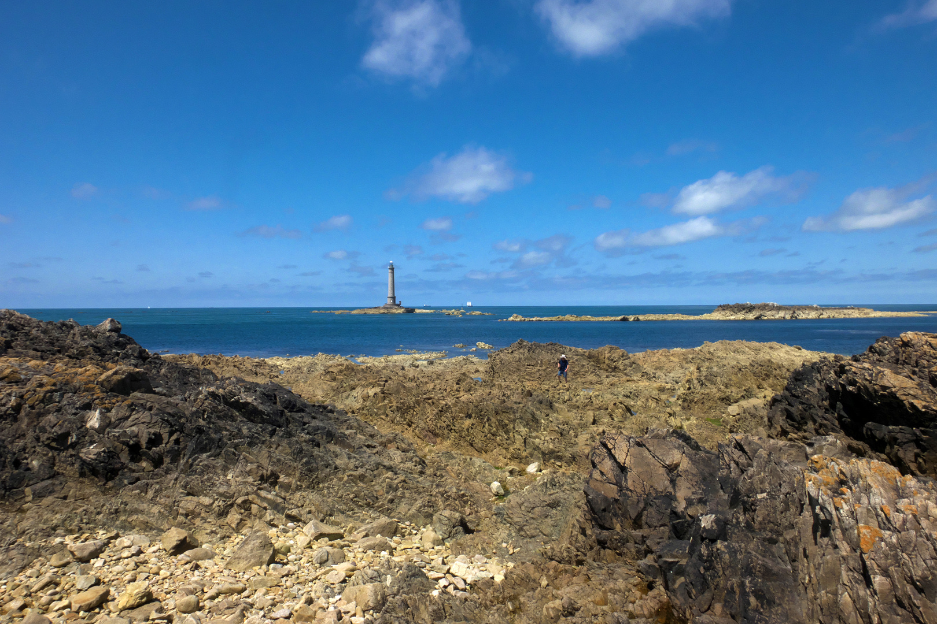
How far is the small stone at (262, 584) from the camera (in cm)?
628.7
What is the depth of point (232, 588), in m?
6.055
